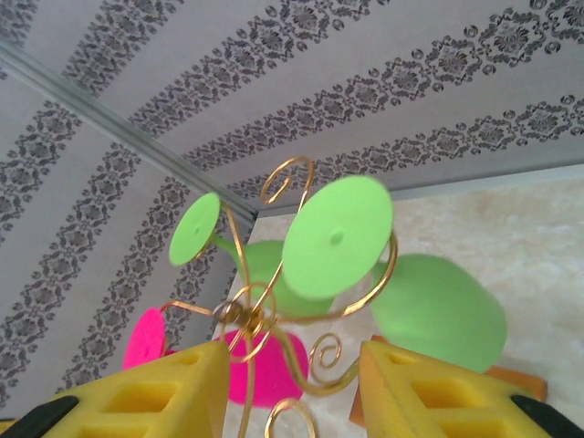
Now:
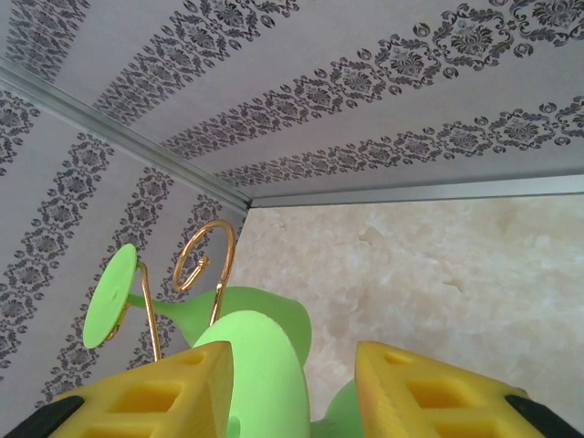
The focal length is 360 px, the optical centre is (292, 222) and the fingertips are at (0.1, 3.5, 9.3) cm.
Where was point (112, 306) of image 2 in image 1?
[196, 237]
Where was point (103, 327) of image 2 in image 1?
[190, 251]
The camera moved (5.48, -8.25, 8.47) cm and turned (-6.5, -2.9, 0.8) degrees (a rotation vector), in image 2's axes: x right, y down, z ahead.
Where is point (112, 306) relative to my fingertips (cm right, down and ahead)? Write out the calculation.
Same point in image 1: (196, 237)
Lens distortion: small
With the camera's turn undone = (196, 237) rotated by (6.5, 2.9, -0.8) degrees = (215, 197)
Shift in y = 197 - 306 = -109 px
Pixels from centre = 197 - 222 = -25 px
Depth = (focal length * move down - pixels from centre * move ahead) / shift = (360 * (-8.25) - (-25) * 8.47) / (-109) = (-2970 - (-211.75)) / (-109) = -2758.25 / (-109) = 25.3 cm
Right of the camera = (x - centre x) * depth / focal length = (112 - 292) * 25.3 / 360 = -12.7 cm
Down from the camera = (y - centre y) * depth / focal length = (306 - 222) * 25.3 / 360 = 5.9 cm
Offset = (right, down, depth) - fingertips = (-12.7, 5.9, 25.3) - (0.1, 3.5, 9.3) = (-12.8, 2.4, 16.0) cm
Would closing now pinch that exact spot? no
